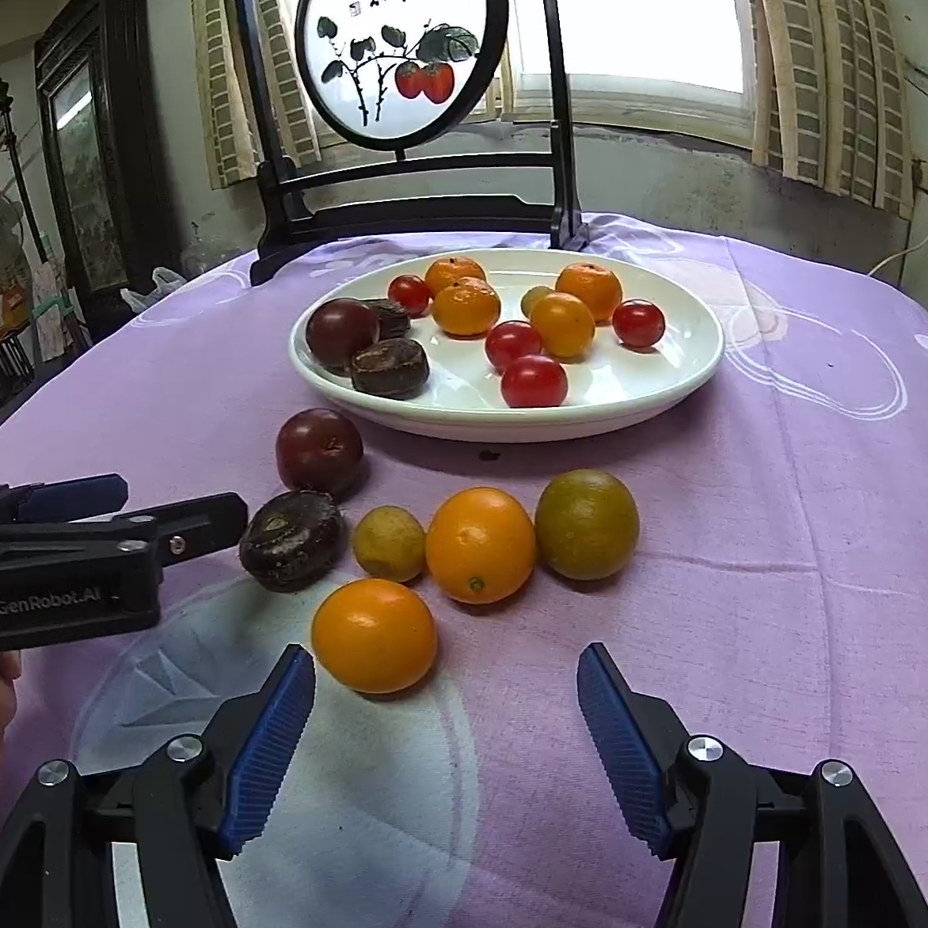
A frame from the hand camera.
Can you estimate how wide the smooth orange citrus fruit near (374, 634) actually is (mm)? 36 mm
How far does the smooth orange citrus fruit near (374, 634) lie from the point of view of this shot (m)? 0.132 m
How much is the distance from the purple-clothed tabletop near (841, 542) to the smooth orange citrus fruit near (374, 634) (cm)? 19.1 cm
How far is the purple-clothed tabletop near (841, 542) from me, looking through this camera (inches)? 6.2 in
